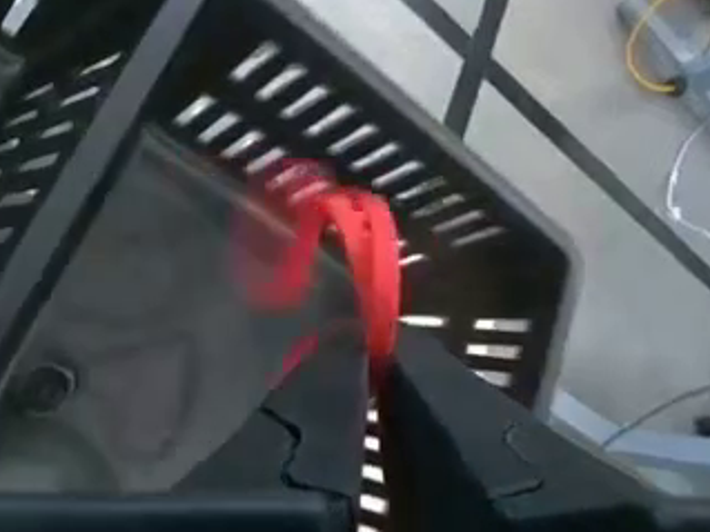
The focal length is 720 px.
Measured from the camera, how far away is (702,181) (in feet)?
7.210

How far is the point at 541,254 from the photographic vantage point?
17.6 cm

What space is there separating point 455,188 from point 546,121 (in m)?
1.706

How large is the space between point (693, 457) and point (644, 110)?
963 mm

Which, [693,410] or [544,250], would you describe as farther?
[693,410]

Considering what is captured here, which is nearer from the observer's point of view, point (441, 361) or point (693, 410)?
point (441, 361)

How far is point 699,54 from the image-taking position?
2.277m

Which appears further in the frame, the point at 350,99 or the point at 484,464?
the point at 350,99

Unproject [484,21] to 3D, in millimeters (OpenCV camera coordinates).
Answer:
(301, -575, 1679)

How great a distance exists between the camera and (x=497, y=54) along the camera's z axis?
1696 millimetres

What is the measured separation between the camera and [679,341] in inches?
80.20

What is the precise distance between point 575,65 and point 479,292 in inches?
73.04

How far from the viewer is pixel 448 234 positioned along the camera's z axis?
0.602 ft

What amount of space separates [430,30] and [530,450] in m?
1.604

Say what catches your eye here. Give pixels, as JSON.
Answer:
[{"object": "red rubber band", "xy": [377, 266]}, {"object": "mesh bin", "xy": [499, 254]}]

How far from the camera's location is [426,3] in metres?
1.572

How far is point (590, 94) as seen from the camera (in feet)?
6.259

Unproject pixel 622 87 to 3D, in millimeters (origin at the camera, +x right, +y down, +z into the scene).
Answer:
(735, -494, 2008)
